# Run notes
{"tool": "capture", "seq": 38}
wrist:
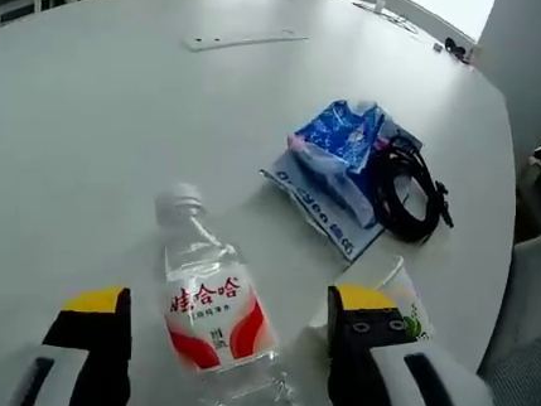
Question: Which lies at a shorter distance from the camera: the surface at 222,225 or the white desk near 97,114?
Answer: The surface at 222,225

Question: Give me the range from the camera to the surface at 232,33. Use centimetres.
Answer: ~42.7 cm

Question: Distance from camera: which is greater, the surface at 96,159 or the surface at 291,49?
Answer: The surface at 291,49

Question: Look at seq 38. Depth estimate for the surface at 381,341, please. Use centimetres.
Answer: ~7.4 cm

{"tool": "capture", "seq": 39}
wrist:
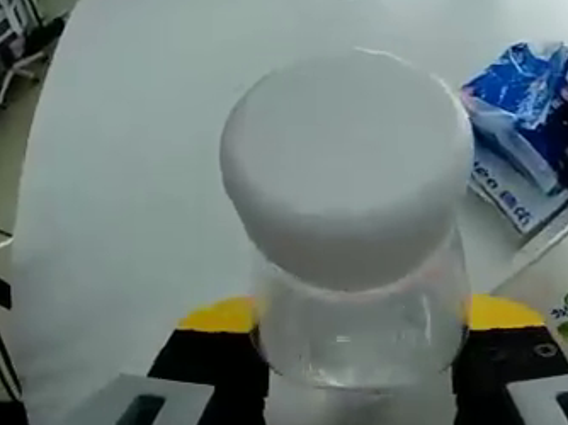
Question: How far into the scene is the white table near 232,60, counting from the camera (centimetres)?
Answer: ~35.6 cm

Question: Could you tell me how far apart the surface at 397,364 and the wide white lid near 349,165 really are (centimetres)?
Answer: ~4.8 cm

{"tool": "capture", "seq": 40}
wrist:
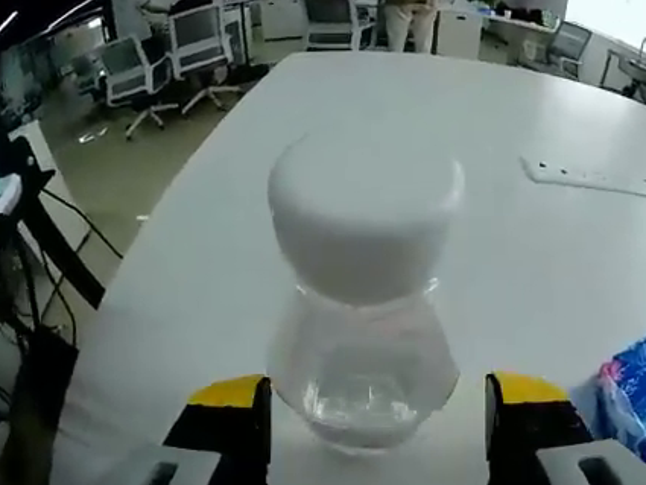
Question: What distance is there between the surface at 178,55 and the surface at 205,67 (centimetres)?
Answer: ~27.6 cm

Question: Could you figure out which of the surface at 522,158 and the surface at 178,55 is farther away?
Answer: The surface at 178,55

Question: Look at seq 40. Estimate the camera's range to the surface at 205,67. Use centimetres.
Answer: ~216.2 cm

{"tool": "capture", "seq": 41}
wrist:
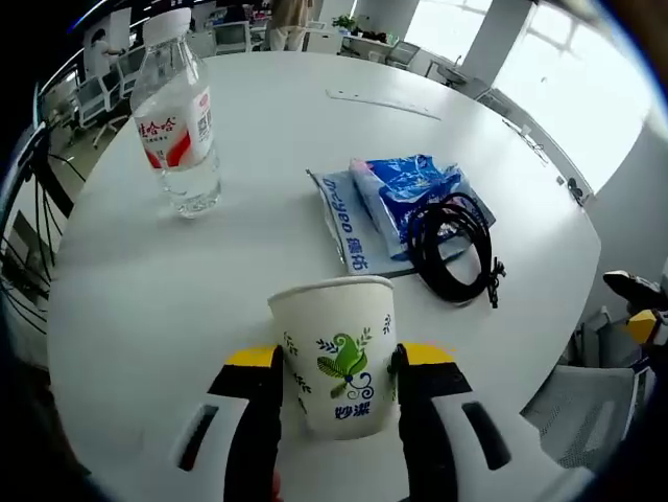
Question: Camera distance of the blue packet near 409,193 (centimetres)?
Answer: ~18.8 cm

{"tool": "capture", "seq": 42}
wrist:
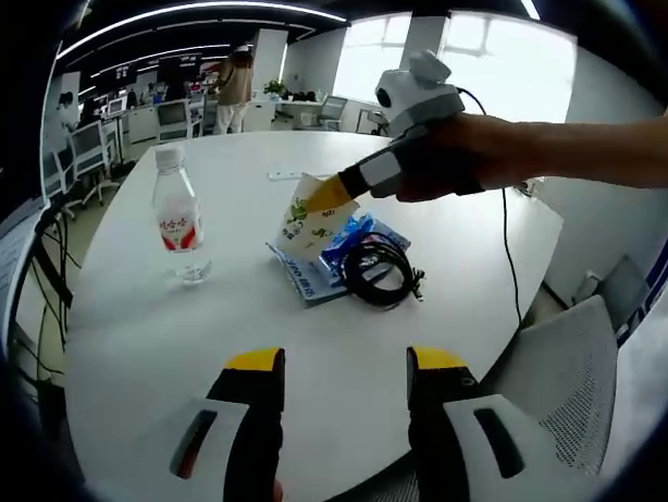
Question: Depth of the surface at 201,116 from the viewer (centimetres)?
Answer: ~210.7 cm

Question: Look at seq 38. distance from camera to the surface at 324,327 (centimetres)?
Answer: ~17.4 cm

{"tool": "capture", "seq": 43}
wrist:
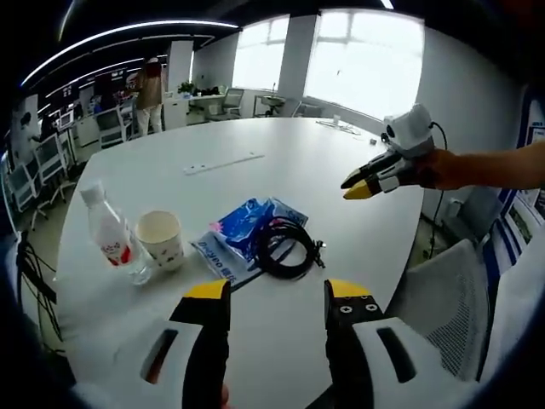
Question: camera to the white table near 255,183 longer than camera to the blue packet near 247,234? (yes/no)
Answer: Yes

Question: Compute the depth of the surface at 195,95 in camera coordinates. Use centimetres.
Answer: ~275.5 cm

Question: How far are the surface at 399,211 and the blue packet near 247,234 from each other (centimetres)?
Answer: ~47.6 cm

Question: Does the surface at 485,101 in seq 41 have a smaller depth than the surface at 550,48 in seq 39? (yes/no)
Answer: No

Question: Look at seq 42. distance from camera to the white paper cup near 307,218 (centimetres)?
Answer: ~22.2 cm

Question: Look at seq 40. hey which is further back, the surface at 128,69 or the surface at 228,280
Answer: The surface at 128,69

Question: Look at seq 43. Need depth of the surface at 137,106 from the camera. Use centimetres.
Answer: ~161.8 cm

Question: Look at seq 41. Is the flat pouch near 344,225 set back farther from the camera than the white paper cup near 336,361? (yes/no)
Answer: Yes

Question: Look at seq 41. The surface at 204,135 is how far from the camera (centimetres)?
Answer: ~11.7 cm

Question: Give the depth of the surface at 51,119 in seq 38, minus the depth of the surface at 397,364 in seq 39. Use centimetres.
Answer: 14.4 cm

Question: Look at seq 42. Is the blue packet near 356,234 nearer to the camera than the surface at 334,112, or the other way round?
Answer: The blue packet near 356,234

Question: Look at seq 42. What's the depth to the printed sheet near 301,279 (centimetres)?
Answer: ~28.4 cm

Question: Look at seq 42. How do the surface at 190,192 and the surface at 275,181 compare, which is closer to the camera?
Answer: The surface at 190,192

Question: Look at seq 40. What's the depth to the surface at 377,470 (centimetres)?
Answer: ~15.0 cm

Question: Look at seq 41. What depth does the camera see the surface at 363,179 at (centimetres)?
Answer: ~18.3 cm

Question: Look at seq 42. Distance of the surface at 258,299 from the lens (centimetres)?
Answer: ~26.6 cm

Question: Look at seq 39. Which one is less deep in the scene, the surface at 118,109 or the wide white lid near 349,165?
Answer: The wide white lid near 349,165

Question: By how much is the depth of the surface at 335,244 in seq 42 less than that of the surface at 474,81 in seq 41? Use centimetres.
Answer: 79.1 cm

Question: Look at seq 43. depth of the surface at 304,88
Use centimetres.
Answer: ~253.5 cm

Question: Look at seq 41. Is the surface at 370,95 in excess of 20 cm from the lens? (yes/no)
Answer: Yes

